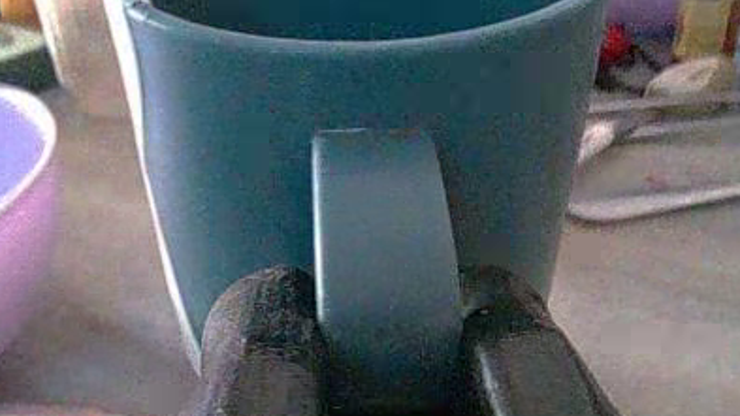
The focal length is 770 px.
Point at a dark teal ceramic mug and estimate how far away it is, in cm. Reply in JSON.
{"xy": [356, 70], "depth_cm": 8.8}
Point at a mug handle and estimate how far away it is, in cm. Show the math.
Pixel: (386, 264)
Endpoints: (326, 338), (459, 330)
Apparent size = √((459 − 326)² + (338 − 330)²) = 133 px
Physical size ≈ 1.3 cm
Distance = focal length × physical size ÷ apparent size = 770 × 1.3 ÷ 133 = 7.5 cm
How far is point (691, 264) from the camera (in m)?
0.220
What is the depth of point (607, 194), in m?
0.256
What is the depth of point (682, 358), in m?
0.188
